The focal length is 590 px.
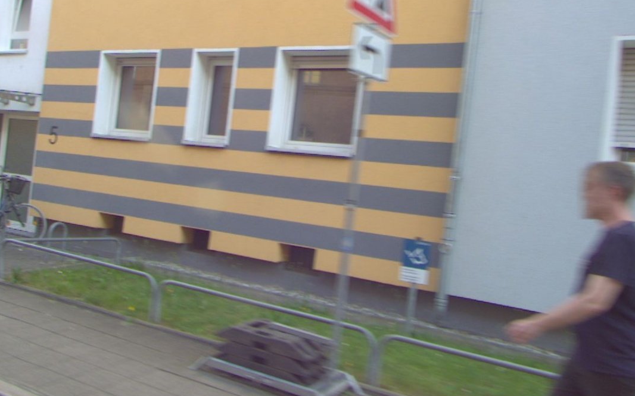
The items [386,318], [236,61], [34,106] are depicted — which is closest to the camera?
[386,318]

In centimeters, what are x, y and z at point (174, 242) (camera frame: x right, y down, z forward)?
(-213, 64, 858)

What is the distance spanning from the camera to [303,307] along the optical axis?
281 inches

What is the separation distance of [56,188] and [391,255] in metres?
5.98

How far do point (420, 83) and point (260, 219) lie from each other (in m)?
2.69

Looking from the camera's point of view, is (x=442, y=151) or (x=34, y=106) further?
(x=34, y=106)

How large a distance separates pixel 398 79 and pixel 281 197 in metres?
2.10

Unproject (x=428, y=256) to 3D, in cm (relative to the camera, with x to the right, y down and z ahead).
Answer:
(119, 61, 643)

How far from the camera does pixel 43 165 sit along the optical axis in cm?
988

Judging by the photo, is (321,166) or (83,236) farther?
(83,236)

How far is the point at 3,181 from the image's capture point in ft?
36.4

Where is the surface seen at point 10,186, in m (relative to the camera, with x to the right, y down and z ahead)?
(-5.03, -0.18, 9.31)

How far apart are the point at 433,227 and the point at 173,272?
3.64 m

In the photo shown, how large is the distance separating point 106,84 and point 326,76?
3.91 m

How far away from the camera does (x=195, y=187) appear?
8486mm

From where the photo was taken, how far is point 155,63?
365 inches

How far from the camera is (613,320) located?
2.70m

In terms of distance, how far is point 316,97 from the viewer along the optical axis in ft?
29.0

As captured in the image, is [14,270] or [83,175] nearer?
[14,270]

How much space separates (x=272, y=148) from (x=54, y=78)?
181 inches

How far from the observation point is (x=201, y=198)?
8.43 metres

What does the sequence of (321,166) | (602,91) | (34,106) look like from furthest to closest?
1. (34,106)
2. (321,166)
3. (602,91)

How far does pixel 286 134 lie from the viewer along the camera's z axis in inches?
325
